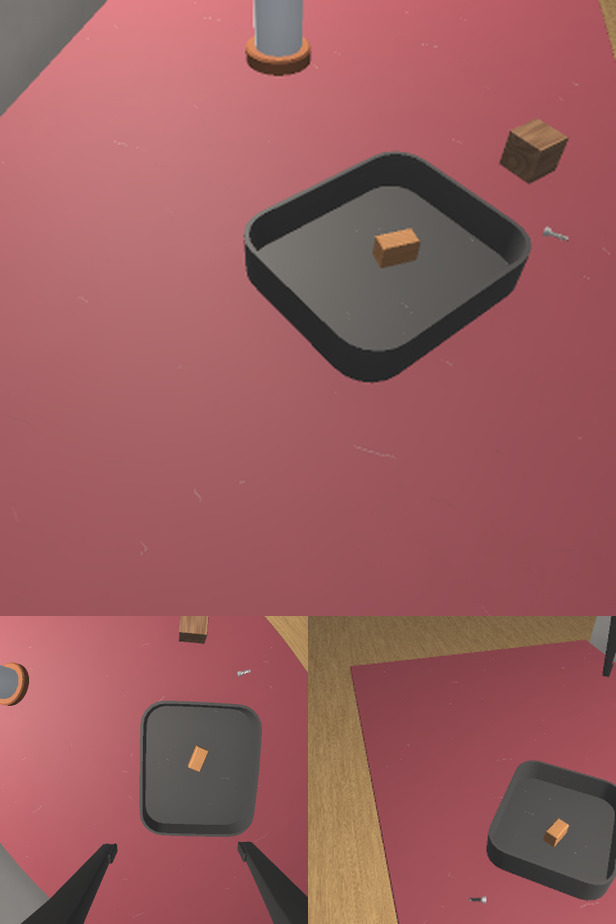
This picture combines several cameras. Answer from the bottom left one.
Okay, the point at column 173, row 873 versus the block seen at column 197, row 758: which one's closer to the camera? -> the block seen at column 197, row 758
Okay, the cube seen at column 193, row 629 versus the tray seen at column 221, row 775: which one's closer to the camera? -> the cube
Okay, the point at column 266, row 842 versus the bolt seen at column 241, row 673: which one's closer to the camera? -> the bolt seen at column 241, row 673
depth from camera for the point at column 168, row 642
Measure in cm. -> 38.6 centimetres
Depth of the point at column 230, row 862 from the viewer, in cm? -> 44.8 centimetres
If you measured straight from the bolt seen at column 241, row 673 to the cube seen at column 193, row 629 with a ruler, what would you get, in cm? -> 11.4 centimetres
